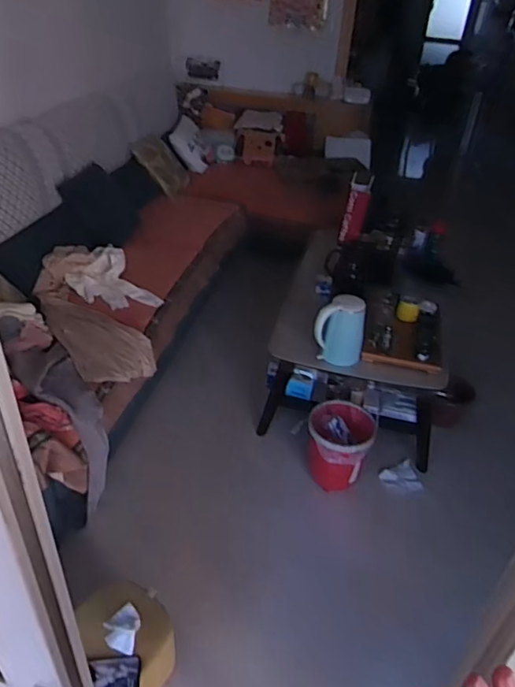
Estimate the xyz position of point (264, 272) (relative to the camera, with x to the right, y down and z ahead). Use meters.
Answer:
(0.038, -0.363, 2.705)

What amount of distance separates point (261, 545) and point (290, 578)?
0.174 meters

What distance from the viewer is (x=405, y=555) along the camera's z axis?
1730mm

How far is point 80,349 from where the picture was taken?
1.911 metres

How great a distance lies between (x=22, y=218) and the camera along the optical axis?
238.1 centimetres

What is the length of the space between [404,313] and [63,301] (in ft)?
4.746

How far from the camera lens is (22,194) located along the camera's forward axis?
2.381 meters

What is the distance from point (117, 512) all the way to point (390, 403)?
4.115 feet

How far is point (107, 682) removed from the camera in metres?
1.194

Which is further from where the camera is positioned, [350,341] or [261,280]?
[261,280]

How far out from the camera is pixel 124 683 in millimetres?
1182

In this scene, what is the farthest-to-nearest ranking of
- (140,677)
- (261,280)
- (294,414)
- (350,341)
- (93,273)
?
(261,280)
(93,273)
(294,414)
(350,341)
(140,677)

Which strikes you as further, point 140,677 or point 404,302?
point 404,302

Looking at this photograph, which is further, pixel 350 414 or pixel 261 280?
pixel 261 280

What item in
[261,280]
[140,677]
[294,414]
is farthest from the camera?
[261,280]

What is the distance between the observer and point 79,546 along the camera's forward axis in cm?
177.8

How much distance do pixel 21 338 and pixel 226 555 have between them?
3.823 feet

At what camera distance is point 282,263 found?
8.852 feet

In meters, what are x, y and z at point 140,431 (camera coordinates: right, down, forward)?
(-0.525, 0.394, 2.382)

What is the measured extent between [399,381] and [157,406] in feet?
3.499

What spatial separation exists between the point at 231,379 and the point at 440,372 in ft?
2.819

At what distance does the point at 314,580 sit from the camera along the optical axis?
1945mm

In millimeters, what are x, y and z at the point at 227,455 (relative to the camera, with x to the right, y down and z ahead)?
(-126, 478, 2258)
